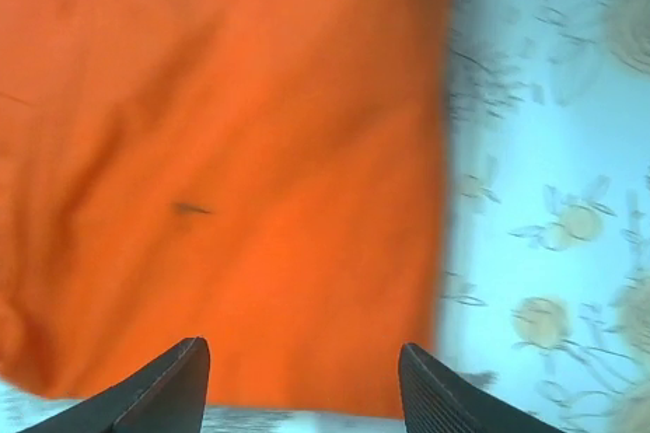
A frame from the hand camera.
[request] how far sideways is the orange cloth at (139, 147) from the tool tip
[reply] Left 72 mm
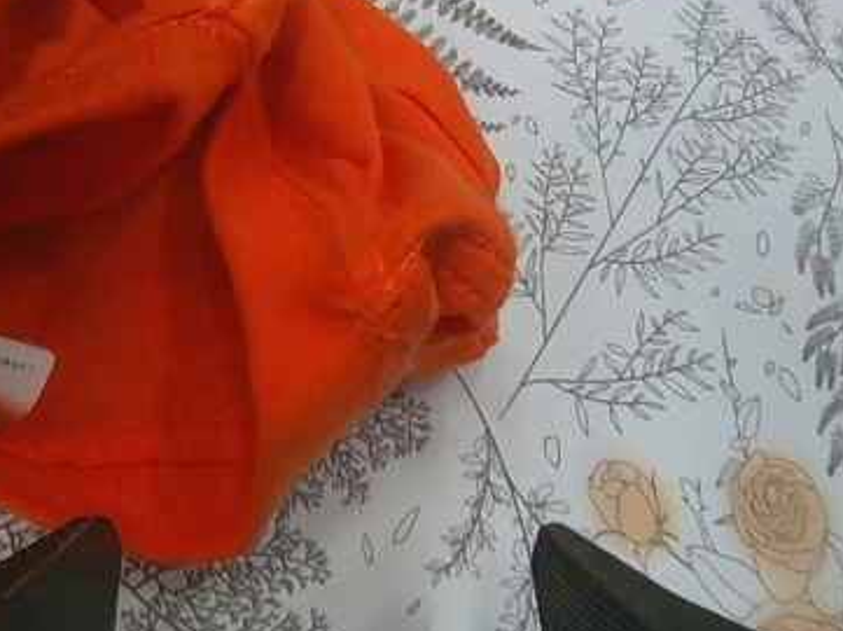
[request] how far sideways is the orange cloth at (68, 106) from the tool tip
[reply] Left 39 mm
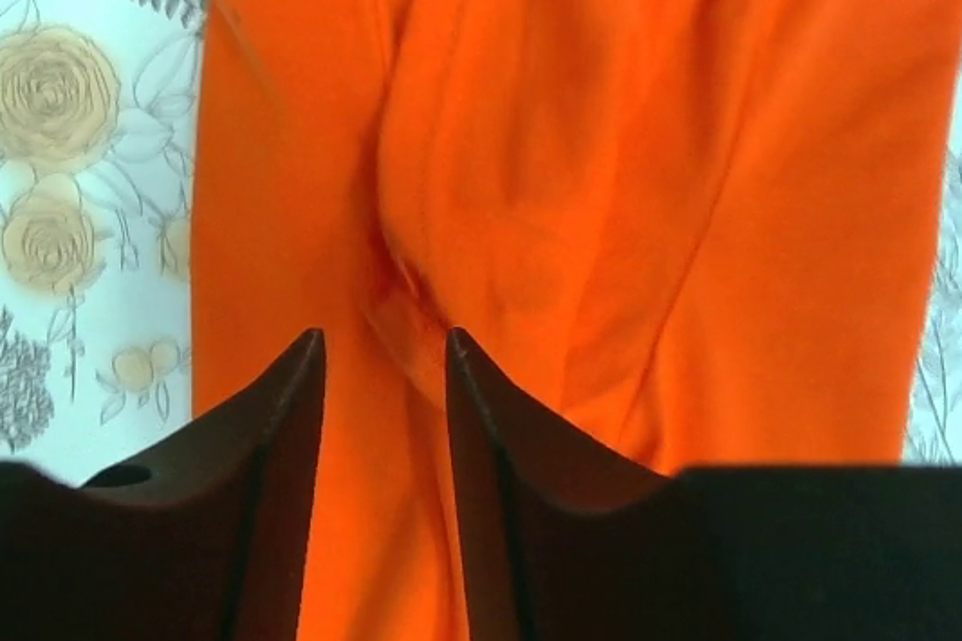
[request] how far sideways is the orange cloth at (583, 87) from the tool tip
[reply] Right 50 mm
